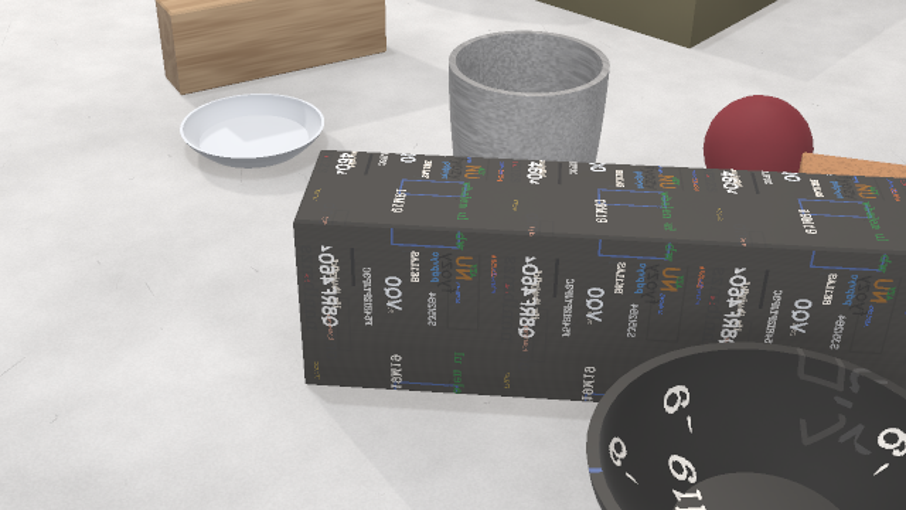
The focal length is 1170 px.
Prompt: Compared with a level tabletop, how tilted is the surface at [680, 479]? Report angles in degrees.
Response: 39 degrees

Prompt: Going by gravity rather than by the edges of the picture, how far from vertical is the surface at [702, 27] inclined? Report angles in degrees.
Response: 0 degrees

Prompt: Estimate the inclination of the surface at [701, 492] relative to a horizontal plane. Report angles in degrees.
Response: 0 degrees

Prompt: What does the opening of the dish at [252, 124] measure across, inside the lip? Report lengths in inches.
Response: 2.2 inches

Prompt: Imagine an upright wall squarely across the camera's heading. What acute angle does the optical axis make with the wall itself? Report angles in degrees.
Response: 57 degrees

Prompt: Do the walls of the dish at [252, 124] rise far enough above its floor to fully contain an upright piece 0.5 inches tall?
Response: nope

